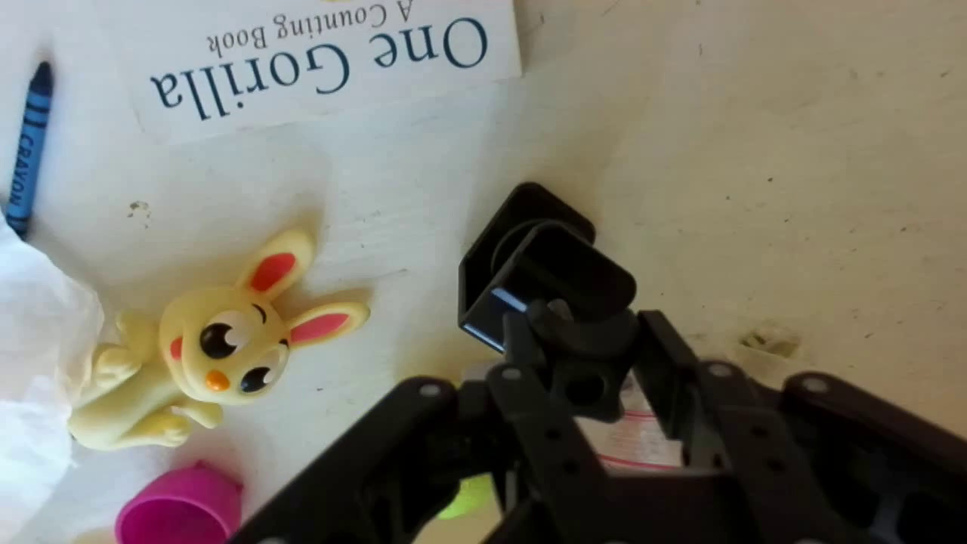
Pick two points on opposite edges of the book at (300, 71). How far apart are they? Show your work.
Actual span ~ 15.7 cm
Endpoints: (121, 71), (520, 71)
Span in the image = 520 - 121 = 399 px
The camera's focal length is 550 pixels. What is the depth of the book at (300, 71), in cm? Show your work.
Depth = focal length * actual span / span in the image = 550 * 15.7 / 399 = 21.6 cm
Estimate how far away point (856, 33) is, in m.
0.233
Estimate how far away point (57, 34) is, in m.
0.222
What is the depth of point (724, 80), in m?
0.238
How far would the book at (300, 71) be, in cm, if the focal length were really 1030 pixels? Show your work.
Depth = focal length * actual span / span in the image = 1030 * 15.7 / 399 = 40.5 cm
